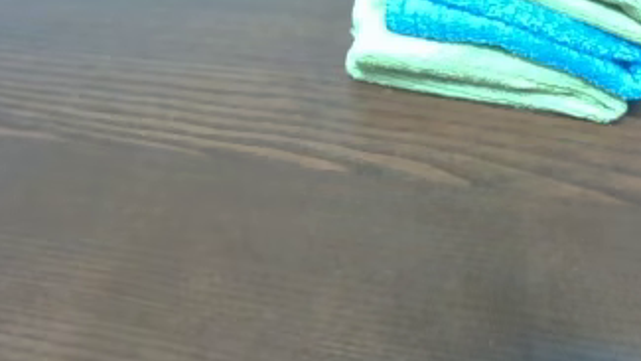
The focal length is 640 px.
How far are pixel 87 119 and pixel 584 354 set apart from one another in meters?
0.293

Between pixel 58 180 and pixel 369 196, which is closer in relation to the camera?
pixel 369 196

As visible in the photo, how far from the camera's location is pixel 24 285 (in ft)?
0.984

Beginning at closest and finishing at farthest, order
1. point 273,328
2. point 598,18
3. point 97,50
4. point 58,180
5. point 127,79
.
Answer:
point 273,328
point 598,18
point 58,180
point 127,79
point 97,50

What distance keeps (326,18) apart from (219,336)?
9.81 inches

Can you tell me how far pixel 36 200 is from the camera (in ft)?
1.120

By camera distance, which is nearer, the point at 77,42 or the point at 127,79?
the point at 127,79

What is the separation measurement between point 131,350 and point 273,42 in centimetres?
22.8

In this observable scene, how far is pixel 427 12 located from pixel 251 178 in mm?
122

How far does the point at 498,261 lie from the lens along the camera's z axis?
10.78 inches

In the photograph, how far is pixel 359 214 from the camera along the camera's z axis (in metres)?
0.305

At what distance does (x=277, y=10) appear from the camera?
1.498 ft

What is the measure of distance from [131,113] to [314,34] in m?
0.124

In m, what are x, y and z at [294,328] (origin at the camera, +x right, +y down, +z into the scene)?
(-0.010, 0.060, 0.262)

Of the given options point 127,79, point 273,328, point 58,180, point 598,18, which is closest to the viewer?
point 273,328

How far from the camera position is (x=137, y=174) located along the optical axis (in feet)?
1.137

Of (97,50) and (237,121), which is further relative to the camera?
(97,50)

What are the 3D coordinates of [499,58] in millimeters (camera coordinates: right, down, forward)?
(93, -63, 328)

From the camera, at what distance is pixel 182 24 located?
45.5 centimetres

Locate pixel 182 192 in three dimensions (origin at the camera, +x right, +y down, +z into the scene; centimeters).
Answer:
(-6.6, 0.7, 33.2)

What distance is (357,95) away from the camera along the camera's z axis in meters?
0.375

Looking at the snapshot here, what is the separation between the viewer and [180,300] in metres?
0.281

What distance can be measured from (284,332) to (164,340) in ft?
0.159
